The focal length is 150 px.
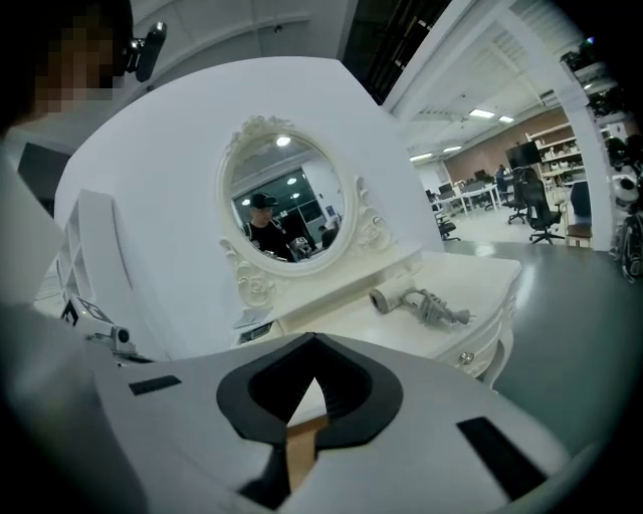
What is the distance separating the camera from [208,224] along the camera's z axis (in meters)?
0.54

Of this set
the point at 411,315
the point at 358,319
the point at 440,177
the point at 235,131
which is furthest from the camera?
the point at 440,177

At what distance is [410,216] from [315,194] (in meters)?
0.44

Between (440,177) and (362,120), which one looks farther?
(440,177)

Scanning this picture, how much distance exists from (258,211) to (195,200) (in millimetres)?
297

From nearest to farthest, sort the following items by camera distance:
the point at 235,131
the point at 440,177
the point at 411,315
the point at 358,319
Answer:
1. the point at 411,315
2. the point at 358,319
3. the point at 235,131
4. the point at 440,177

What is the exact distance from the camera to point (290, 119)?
0.51m

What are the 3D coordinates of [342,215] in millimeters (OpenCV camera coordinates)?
(92, -173, 609)

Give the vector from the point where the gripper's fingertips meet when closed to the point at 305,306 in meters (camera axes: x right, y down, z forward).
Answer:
(-0.040, 0.113, 0.385)

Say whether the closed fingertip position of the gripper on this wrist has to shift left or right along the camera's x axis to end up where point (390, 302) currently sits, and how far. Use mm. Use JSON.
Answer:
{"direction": "right", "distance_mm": 189}

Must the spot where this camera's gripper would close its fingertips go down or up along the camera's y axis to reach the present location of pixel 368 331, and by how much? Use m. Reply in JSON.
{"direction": "down", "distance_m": 0.136}

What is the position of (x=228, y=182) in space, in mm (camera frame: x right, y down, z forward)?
(-379, -312, 535)

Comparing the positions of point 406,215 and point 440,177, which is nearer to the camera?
point 406,215

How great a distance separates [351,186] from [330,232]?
208 mm

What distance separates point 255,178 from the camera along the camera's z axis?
0.56 metres

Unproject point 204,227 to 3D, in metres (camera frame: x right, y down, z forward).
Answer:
(-0.485, -0.125, 0.540)

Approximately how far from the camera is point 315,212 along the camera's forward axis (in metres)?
0.61

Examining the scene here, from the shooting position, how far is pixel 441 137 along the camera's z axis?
264.1 cm

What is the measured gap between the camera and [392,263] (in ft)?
1.62

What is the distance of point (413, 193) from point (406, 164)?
0.15 metres

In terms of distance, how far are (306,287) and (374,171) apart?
0.57 m

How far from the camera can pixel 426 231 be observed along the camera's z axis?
25.10 inches

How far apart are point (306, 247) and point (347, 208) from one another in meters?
0.23

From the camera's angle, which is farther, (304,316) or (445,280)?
(304,316)

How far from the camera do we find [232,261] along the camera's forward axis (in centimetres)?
55.7

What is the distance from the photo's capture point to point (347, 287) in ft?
1.65

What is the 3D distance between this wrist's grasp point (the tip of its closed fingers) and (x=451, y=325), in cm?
31.2
